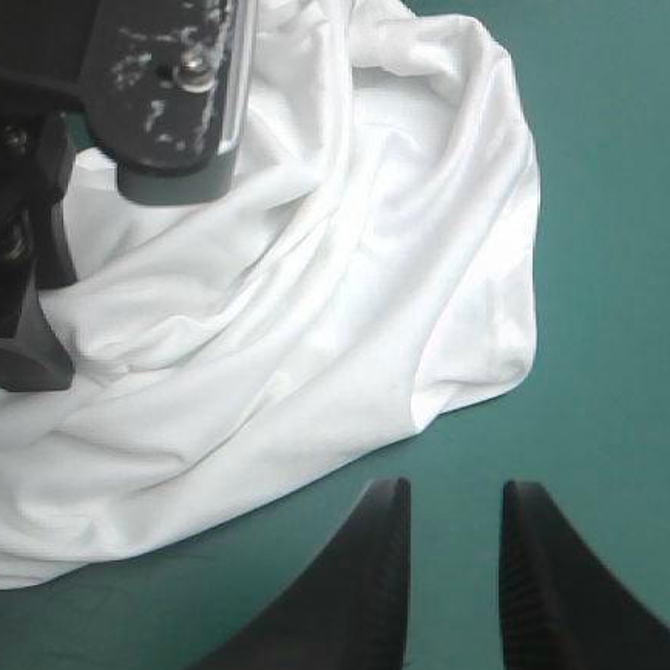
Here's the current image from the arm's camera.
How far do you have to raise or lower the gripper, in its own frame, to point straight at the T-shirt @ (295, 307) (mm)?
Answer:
down by 35 mm
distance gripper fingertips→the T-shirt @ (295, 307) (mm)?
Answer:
231 mm
